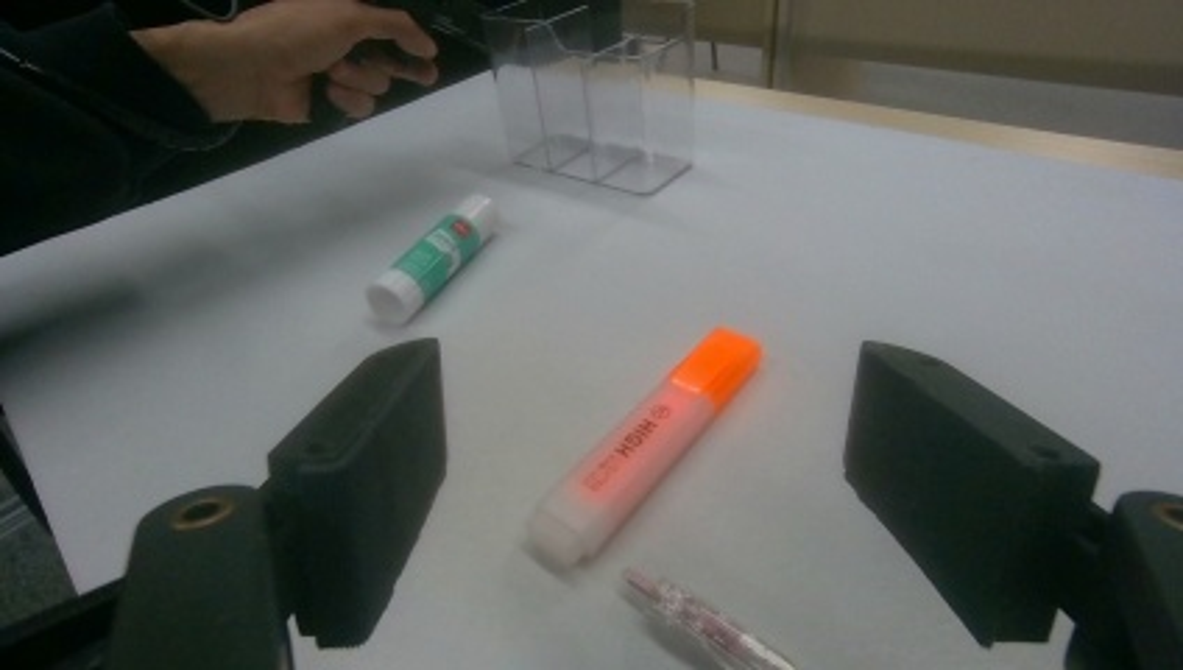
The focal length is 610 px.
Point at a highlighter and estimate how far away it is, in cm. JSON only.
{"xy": [590, 503], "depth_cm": 19.7}
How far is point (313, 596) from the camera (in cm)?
6.7
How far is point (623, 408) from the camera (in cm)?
24.8
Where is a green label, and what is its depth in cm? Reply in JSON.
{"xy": [445, 247], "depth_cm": 32.5}
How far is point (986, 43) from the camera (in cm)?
135.1
